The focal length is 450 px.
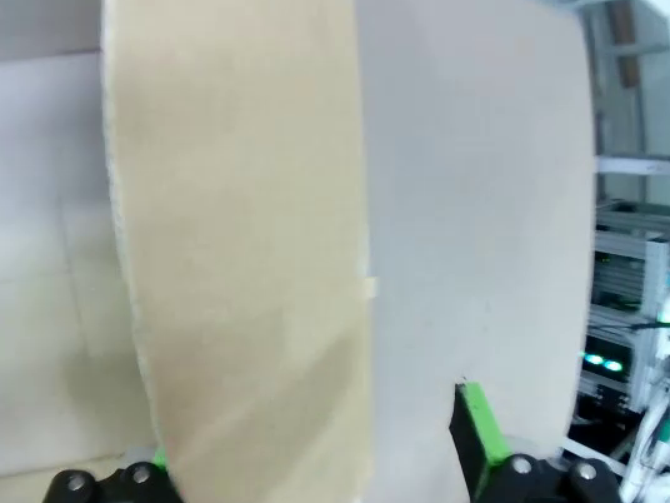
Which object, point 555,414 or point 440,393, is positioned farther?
point 555,414

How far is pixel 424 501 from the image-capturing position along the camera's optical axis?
1.368ft

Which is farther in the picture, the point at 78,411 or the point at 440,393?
the point at 440,393

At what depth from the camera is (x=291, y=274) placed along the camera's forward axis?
0.156 meters

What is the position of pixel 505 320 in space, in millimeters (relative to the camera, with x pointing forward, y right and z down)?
(430, 173, 69)

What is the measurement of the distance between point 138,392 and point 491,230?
0.320m

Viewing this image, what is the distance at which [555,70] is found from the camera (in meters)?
0.424

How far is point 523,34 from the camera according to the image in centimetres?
38.9

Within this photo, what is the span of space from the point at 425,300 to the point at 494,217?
0.106m

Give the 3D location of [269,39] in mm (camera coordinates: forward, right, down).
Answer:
(139, -21, -71)

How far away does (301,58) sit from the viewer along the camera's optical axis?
0.504 feet

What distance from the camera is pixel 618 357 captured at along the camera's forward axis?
53.86 inches

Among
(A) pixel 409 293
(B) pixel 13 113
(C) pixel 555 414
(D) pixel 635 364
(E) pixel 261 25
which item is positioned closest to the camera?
(E) pixel 261 25

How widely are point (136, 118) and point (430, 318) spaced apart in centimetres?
31.3

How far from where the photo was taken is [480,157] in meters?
0.375

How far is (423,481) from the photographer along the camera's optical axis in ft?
1.339

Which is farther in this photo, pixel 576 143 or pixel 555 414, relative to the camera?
pixel 555 414

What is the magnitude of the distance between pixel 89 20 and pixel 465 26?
0.992 feet

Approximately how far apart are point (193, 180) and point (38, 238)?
6.06 inches

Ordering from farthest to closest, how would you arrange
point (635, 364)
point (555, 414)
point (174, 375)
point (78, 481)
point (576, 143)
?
point (635, 364) > point (555, 414) > point (576, 143) > point (174, 375) > point (78, 481)

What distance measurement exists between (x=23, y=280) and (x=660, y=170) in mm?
1491

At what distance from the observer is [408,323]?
0.359m

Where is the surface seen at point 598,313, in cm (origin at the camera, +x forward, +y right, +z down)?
(129.9, 86.6, 19.5)
